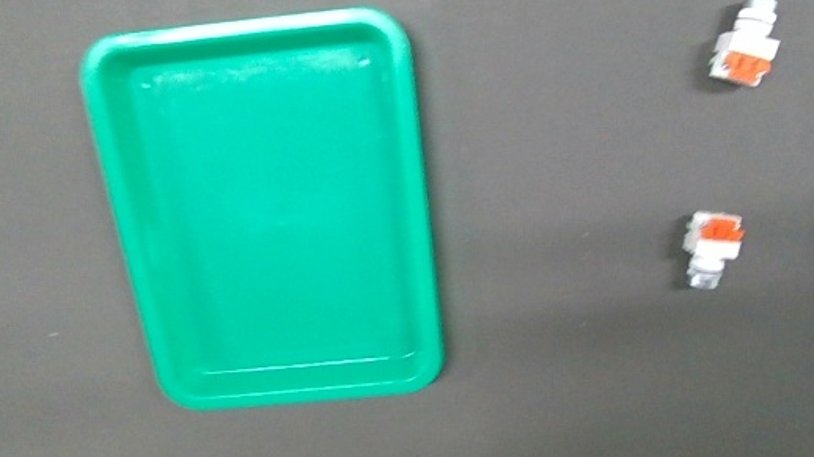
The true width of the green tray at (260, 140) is 26 cm.
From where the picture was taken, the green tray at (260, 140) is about 52 cm away.
